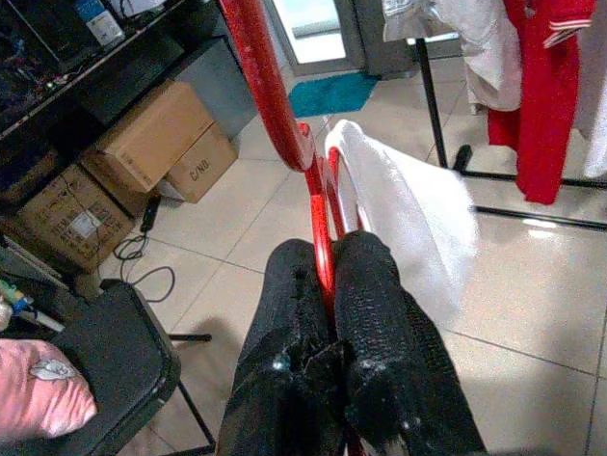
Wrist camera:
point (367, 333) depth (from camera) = 2.4 in.
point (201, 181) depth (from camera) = 67.6 in.
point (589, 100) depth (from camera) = 28.5 in.
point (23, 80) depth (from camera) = 51.9 in.
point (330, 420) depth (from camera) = 2.4 in.
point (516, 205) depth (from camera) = 42.3 in.
